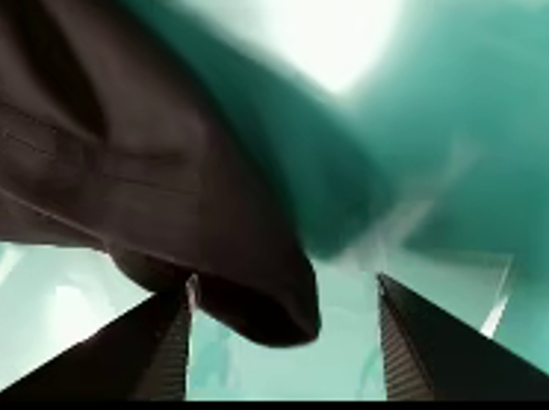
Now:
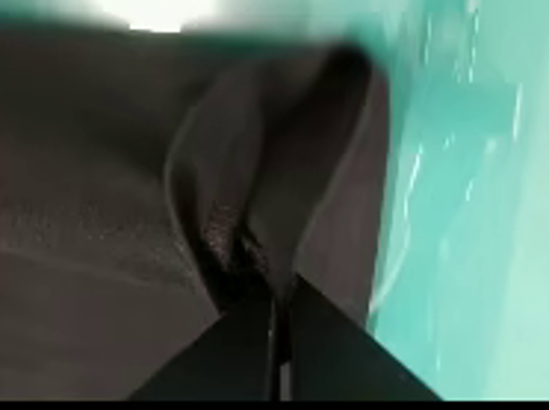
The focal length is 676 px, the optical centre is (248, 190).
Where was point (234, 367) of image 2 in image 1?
on the gripper
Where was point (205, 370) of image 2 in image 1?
on the gripper
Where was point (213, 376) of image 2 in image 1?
on the gripper
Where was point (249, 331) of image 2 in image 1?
on the gripper
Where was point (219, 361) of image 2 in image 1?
on the gripper
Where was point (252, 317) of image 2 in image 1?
on the gripper
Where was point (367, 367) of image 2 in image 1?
on the gripper
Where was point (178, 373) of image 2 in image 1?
on the gripper
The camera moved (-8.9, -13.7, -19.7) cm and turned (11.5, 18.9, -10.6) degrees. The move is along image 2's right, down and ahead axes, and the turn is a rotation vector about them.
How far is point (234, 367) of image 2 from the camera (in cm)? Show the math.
Match in image 1: it moves with the camera, so can't triangulate
Depth ~ 11.5 cm
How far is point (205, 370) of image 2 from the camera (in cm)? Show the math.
Match in image 1: it moves with the camera, so can't triangulate
Depth ~ 11.4 cm
